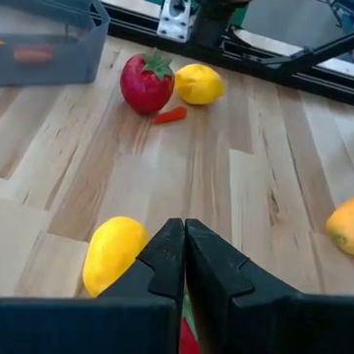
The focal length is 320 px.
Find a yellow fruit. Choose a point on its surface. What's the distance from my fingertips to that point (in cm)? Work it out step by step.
Where the fingertips would meet: at (186, 235), depth ~ 11.0 cm
Yellow fruit: at (114, 249), depth ~ 22.9 cm
Ahead = object depth - fingertip depth = 22.9 - 11.0 = 11.9 cm
Right of the fingertips ~ -4.1 cm
Down from the fingertips ~ 3.2 cm
Total distance = sqrt(ahead**2 + right**2 + down**2) = sqrt(11.9**2 + (-4.1)**2 + 3.2**2) = 13.0 cm
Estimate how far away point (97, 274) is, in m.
0.22
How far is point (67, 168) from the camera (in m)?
0.32
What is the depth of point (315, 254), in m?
0.32
